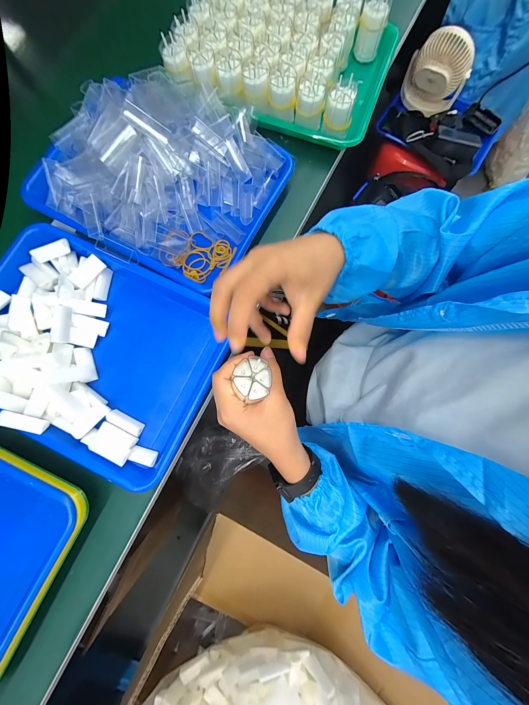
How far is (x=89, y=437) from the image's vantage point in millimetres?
323

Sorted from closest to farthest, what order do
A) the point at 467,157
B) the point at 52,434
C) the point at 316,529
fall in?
1. the point at 316,529
2. the point at 52,434
3. the point at 467,157

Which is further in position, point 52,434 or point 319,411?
point 319,411

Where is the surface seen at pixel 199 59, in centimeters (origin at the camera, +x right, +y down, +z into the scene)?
(-9.1, -41.3, 37.0)

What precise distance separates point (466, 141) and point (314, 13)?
24.89 inches

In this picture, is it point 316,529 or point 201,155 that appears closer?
point 316,529

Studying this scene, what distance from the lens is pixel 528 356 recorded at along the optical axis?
0.633ft

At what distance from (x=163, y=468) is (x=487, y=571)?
0.299 meters

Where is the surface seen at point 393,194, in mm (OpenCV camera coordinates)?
(367, -450, 747)

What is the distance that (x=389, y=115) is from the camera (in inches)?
31.04

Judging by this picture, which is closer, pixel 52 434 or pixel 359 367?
pixel 52 434

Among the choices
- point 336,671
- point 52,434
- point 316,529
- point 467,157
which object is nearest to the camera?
point 316,529

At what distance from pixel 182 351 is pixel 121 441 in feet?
0.436

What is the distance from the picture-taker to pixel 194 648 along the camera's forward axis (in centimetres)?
60.2

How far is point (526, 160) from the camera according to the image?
40.14 inches

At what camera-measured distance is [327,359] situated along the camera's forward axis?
43.2 cm

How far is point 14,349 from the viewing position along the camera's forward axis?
0.314 meters

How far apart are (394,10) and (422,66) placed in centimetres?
16.0

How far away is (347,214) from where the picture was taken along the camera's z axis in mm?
265

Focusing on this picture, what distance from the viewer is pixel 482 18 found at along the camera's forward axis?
70.8 cm

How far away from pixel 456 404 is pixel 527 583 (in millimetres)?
119

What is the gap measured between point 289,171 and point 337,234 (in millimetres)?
216

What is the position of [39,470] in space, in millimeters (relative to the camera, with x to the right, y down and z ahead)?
(-262, 138, 306)
